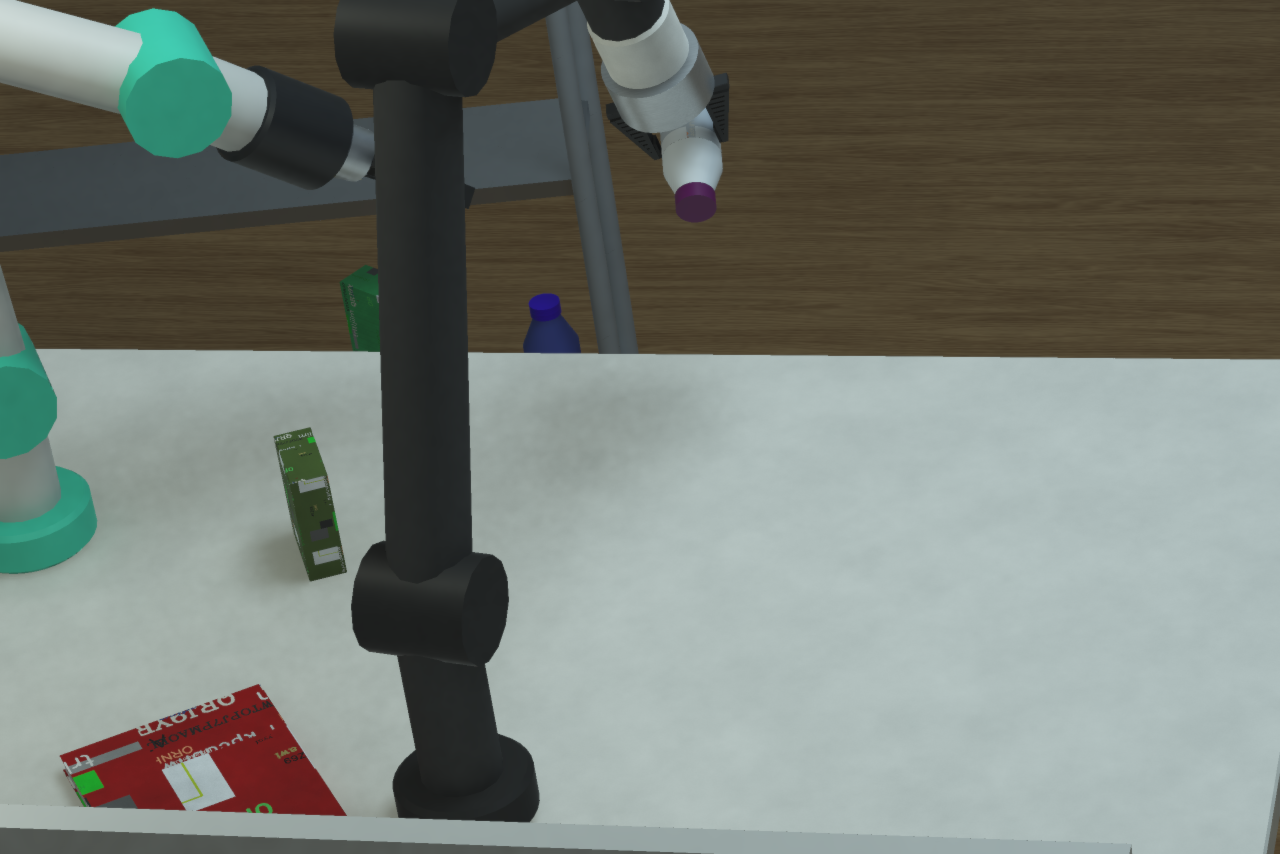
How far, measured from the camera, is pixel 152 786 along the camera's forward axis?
318.4 cm

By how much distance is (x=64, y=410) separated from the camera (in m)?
3.641

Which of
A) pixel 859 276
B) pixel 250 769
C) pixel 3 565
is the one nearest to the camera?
pixel 250 769

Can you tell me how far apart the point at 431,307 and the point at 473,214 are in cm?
254.6

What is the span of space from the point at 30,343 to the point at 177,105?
0.897ft

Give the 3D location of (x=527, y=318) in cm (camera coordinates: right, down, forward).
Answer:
(-13.0, -12.5, 527.6)

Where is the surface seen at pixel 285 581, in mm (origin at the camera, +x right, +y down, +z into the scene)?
(-264, 115, 3399)

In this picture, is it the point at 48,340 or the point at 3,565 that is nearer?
the point at 3,565

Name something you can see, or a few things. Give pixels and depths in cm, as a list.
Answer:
- box (310, 504): 335.9 cm

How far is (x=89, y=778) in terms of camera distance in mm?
3201

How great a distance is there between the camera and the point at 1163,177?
5.355m

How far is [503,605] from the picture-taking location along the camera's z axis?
305.2 cm

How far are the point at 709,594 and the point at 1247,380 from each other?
46.1 centimetres

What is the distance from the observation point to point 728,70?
5.708 metres

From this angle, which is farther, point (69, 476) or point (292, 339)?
point (292, 339)

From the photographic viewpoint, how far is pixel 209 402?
11.886 ft

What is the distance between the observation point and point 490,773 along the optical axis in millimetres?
3095

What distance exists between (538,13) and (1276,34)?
8.834 ft
